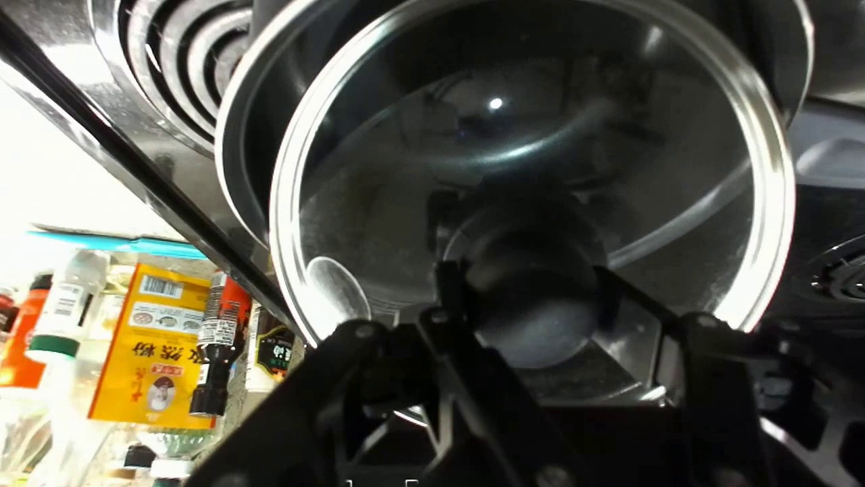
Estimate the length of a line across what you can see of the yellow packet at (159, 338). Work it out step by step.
Physical size ~ 16.7 cm
Edges: (150, 424), (167, 270)
Apparent size = sqrt((167 - 150)**2 + (424 - 270)**2) = 155 px
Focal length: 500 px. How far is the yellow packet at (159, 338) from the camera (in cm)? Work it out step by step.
Depth = focal length * physical size / apparent size = 500 * 16.7 / 155 = 53.9 cm
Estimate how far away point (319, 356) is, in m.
0.108
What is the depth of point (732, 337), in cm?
11.9
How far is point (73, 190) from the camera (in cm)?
43.3
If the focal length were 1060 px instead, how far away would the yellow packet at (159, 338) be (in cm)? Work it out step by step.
Depth = focal length * physical size / apparent size = 1060 * 16.7 / 155 = 114.2 cm
